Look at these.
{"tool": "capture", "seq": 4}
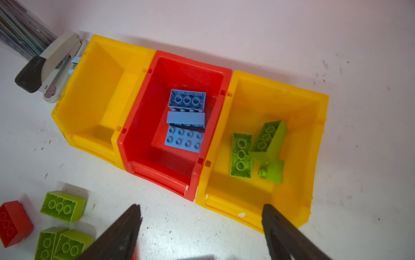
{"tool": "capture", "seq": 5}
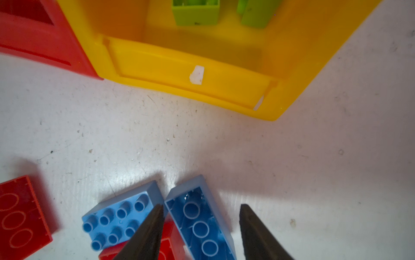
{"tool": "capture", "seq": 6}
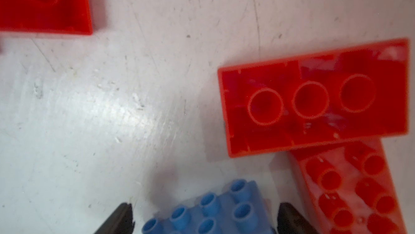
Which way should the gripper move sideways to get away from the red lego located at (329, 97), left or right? left
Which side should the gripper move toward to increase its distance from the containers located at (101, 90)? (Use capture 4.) right
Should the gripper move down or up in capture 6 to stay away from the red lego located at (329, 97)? down
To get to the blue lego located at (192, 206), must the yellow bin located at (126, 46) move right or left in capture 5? right
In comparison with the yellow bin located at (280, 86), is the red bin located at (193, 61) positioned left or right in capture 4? left
